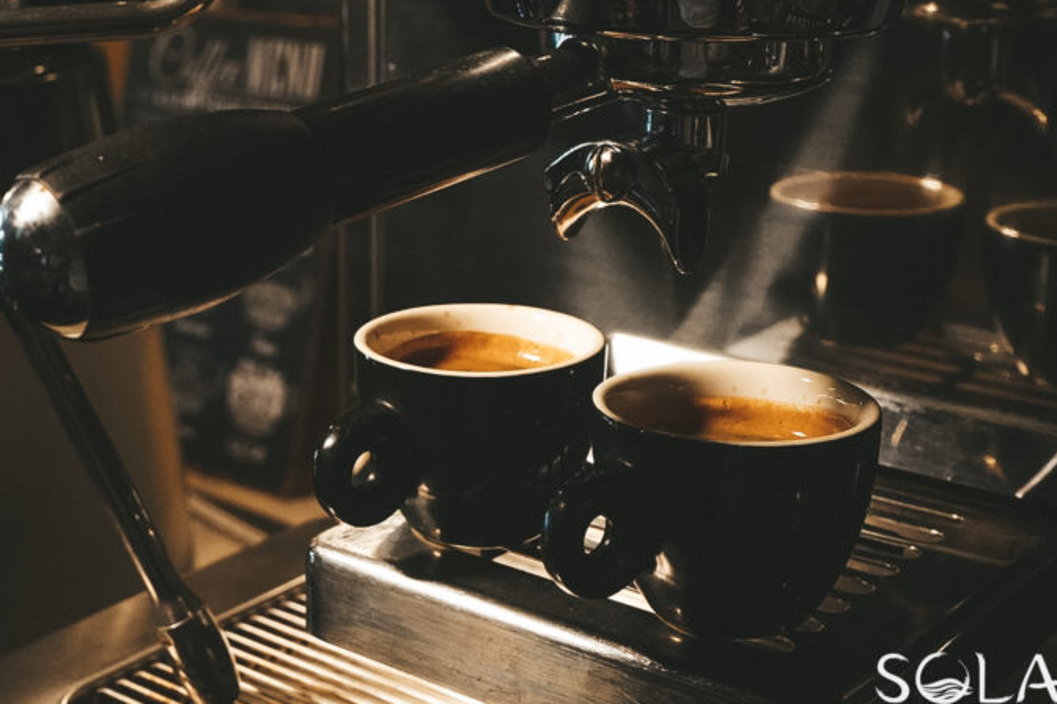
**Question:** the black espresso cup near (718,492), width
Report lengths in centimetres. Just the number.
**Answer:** 7.0

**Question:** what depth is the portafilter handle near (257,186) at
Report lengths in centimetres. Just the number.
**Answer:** 50.6

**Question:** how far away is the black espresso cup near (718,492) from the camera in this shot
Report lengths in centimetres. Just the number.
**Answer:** 57.2

